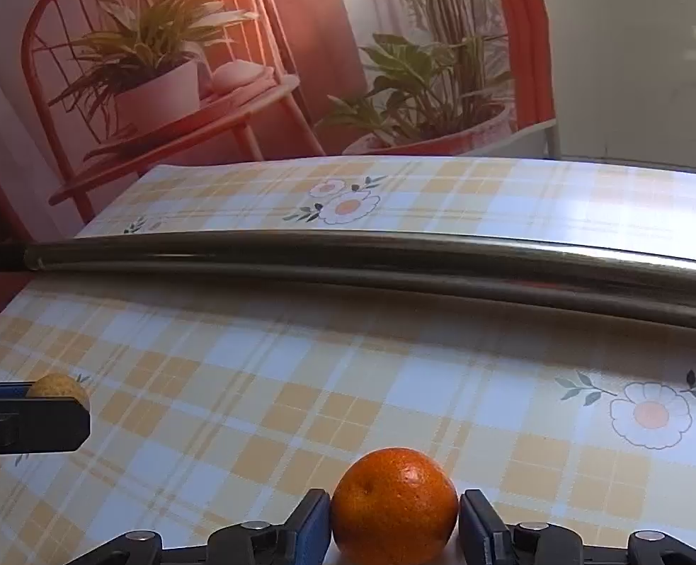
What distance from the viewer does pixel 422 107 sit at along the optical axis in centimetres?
93.3

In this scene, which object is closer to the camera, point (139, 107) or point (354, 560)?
point (354, 560)

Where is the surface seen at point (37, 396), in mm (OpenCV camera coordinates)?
(-109, 35, 159)

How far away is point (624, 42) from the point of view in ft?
3.242

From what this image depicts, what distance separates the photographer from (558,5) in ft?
3.287

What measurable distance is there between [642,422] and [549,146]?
3.367 feet

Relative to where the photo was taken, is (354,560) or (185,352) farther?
(185,352)

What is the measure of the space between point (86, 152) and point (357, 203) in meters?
0.659

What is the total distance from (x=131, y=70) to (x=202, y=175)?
0.410 meters

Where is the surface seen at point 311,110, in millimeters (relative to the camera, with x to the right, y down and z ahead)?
(-66, -302, 888)

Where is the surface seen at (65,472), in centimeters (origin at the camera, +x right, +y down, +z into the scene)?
(-14.9, 9.0, 23.3)

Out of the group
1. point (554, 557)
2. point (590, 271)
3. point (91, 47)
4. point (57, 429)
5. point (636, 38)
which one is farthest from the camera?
point (636, 38)

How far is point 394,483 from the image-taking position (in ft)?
0.415

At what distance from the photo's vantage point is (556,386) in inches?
7.29

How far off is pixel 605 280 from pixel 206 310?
0.695 feet

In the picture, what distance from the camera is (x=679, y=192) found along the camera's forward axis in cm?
26.3

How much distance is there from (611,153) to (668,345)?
46.46 inches

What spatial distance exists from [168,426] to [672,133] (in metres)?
1.268

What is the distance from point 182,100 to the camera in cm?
79.9

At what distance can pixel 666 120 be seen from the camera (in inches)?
41.41

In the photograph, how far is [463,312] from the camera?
0.232 metres

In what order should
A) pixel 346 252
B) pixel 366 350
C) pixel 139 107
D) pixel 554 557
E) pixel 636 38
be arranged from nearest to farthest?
pixel 554 557
pixel 366 350
pixel 346 252
pixel 139 107
pixel 636 38

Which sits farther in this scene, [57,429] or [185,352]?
[185,352]
